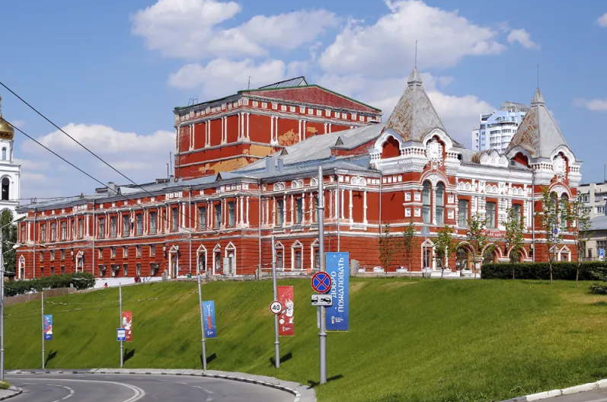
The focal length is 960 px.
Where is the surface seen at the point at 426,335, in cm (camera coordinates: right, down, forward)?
(575, 627, 4454)

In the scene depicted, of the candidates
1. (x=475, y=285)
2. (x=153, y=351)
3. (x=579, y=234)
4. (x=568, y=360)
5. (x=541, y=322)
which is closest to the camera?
(x=568, y=360)

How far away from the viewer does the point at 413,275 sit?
74.5 meters

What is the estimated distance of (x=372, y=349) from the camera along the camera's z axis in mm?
47361

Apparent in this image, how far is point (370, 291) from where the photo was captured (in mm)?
62678

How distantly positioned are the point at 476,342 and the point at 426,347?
13.2ft

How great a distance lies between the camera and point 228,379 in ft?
191

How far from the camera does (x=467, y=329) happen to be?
4188 centimetres

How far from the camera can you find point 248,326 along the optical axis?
69.1m

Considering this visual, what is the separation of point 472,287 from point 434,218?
2866 cm

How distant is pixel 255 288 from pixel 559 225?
79.7ft

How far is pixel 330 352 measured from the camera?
50216 mm

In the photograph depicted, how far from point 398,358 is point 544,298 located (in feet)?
28.3

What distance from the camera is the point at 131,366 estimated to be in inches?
2934

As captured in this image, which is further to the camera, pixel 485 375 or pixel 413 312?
pixel 413 312

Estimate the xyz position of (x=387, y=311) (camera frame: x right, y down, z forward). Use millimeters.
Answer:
(4798, 6303, 54734)

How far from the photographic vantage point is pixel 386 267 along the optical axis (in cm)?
7935

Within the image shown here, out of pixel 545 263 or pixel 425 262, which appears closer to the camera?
pixel 545 263

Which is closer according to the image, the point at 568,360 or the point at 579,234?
the point at 568,360

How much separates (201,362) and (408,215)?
21556mm

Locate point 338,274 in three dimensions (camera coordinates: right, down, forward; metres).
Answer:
(1.55, 3.25, 42.34)

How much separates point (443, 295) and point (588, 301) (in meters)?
10.7

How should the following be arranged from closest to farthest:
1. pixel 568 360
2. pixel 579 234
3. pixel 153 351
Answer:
1. pixel 568 360
2. pixel 579 234
3. pixel 153 351
